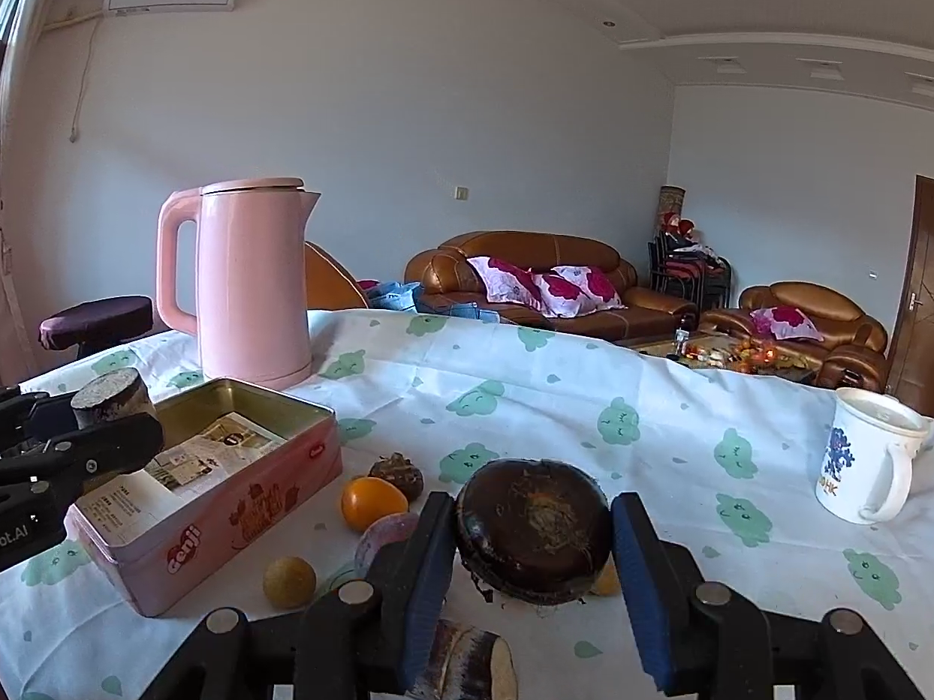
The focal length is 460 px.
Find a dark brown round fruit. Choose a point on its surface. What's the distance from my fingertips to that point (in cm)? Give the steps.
Where the fingertips would meet: pixel (534, 512), depth ≈ 12.9 cm
Dark brown round fruit: pixel (534, 524), depth ≈ 10.7 cm
Ahead = object depth − fingertip depth = 10.7 − 12.9 = -2.2 cm
Right of the fingertips ≈ 0.0 cm
Down from the fingertips ≈ -0.3 cm
Straight-line distance = √(ahead² + right² + down²) = √((-2.2)² + 0.0² + (-0.3)²) = 2.2 cm
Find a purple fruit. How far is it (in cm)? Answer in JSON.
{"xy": [381, 530], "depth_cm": 20.0}
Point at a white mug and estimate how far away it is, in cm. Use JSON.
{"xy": [877, 436], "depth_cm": 28.5}
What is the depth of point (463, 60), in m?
2.530
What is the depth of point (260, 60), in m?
1.709
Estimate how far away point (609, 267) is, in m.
3.615
